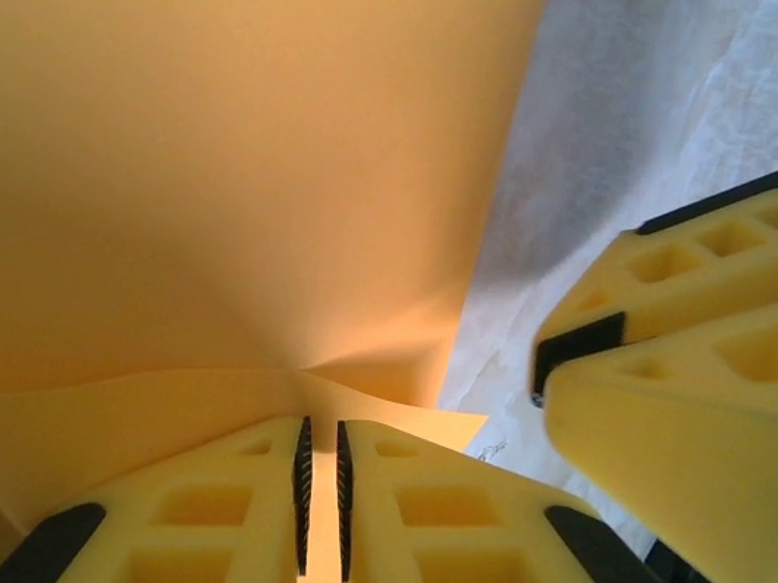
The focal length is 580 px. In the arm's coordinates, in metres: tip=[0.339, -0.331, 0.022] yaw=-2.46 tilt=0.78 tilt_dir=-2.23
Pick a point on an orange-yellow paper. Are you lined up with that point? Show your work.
Orange-yellow paper: pixel (185, 124)
Spot straight below the gripper: (310, 436)
Gap right in the picture ≈ -0.020 m
Gap up in the picture ≈ 0.053 m
Picture right, in the arm's axes = (cos(yaw), sin(yaw)) = (cos(-2.46), sin(-2.46)) = (-0.777, -0.630)
Picture up, in the arm's axes = (-sin(yaw), cos(yaw)) = (0.630, -0.777)
Move = gap right × picture right + gap up × picture up = -0.020 × (-0.777, -0.630) + 0.053 × (0.630, -0.777) = (0.049, -0.029) m
Goal = tip + move = (0.339, -0.331) + (0.049, -0.029) = (0.388, -0.360) m
Length of the move = √(0.049² + (-0.029)²) = 0.057 m
Lined up (within 0.02 m)? 0.057 ≥ 0.02, so no
